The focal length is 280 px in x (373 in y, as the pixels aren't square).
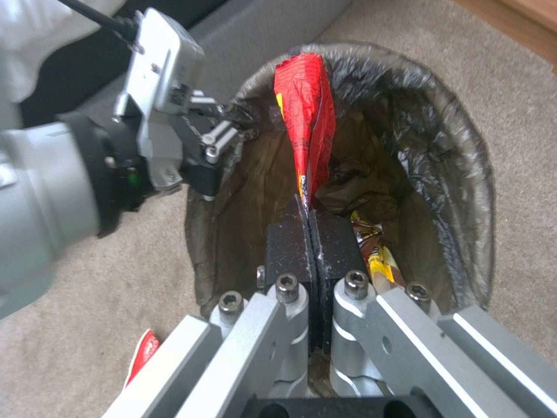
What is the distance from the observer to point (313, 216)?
128 mm

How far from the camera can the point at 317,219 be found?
125 millimetres

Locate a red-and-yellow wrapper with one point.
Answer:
(305, 110)
